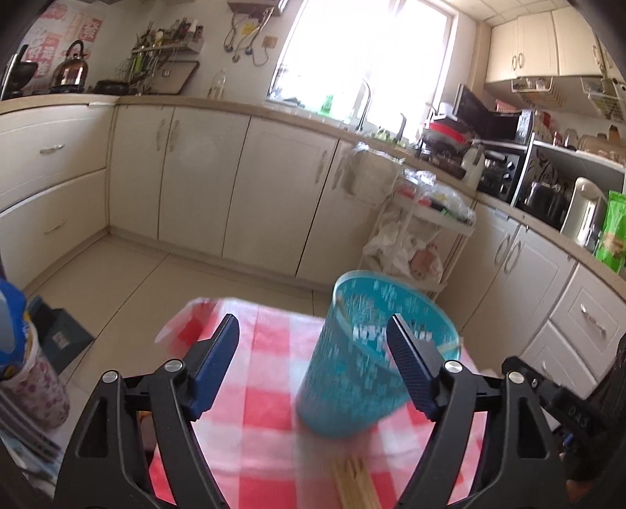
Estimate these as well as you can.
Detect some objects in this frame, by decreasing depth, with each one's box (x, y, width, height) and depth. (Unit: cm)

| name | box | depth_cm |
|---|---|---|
| clear bottle | [207, 69, 19, 31] | 110.7 |
| white plastic bag | [363, 214, 80, 69] | 101.7 |
| white rolling cart | [359, 192, 116, 109] | 74.7 |

